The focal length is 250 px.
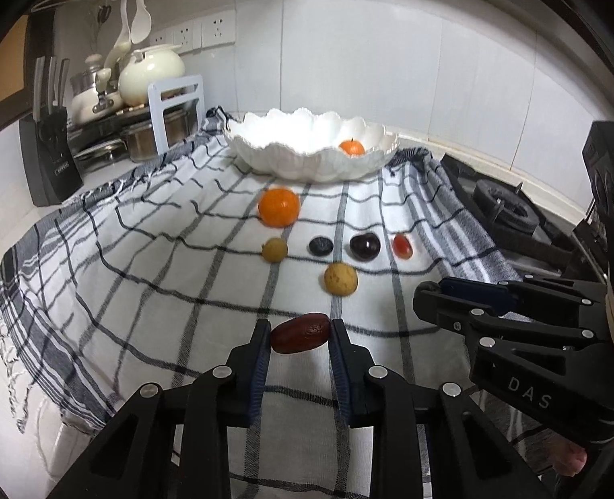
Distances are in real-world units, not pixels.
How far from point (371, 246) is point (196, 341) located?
6.49 inches

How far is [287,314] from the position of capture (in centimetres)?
18.0

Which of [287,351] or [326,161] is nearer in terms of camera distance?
[287,351]

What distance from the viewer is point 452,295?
14.2 cm

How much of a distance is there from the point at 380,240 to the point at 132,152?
1.755ft

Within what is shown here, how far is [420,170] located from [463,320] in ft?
1.207

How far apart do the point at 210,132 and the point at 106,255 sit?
37.0cm

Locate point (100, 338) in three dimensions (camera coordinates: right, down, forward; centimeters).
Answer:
(-16.8, 7.0, 13.9)

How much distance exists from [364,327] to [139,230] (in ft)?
0.885

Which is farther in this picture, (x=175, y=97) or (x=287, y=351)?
(x=175, y=97)

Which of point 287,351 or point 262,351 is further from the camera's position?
point 287,351

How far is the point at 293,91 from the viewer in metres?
0.468

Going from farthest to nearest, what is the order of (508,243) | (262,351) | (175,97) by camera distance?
(175,97), (508,243), (262,351)

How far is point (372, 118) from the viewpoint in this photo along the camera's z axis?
1.569 feet

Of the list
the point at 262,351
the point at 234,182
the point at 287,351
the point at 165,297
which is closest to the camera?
the point at 262,351

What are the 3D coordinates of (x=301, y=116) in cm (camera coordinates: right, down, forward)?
(-0.9, -28.1, 46.9)

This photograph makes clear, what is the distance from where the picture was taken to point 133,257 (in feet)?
0.700

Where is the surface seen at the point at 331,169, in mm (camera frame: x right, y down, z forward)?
(31, -100, 297)

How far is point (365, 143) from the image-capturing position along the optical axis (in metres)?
0.435

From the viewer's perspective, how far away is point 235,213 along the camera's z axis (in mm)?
277

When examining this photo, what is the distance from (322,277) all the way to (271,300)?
0.160 feet

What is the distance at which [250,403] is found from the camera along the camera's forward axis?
0.201 ft

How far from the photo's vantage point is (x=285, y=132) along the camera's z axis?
17.91 inches
